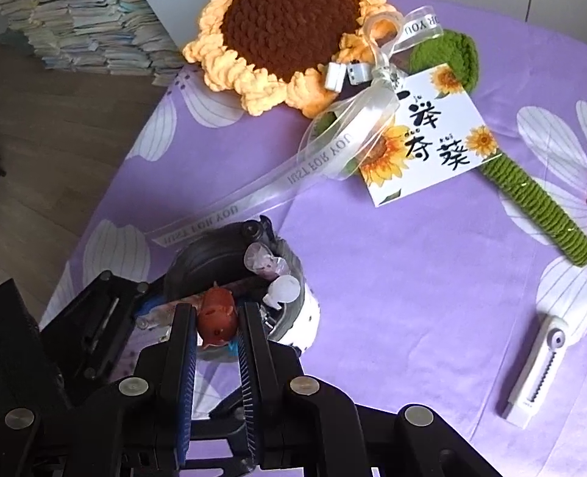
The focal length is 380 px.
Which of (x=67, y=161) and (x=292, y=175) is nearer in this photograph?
(x=292, y=175)

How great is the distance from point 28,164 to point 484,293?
147.7 cm

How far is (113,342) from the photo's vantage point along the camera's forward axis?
0.19 metres

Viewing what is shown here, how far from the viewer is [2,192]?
112.5 centimetres

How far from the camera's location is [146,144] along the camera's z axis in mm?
350

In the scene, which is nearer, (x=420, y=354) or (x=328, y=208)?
(x=420, y=354)

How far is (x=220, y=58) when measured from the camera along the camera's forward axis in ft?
0.99

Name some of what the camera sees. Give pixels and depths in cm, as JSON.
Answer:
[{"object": "holder", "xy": [213, 254], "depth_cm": 18.8}, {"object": "crocheted sunflower", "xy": [289, 23], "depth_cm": 27.5}, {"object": "green stem", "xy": [536, 206], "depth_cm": 23.7}, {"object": "card", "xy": [426, 139], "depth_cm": 26.1}]

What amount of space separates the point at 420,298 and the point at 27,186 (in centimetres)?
135.4

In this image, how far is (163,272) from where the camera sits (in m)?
0.30

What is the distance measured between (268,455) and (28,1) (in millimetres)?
1485

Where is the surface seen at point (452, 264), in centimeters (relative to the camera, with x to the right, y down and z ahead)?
(11.7, 1.9, 25.8)

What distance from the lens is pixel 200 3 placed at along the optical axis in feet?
2.10

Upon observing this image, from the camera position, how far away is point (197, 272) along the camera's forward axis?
0.615ft

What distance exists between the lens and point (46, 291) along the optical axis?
0.93m

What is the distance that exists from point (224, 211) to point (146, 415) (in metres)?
0.25

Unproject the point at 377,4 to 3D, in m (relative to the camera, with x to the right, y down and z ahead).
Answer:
(0.087, -0.209, 0.291)

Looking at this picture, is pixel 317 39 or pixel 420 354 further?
pixel 317 39
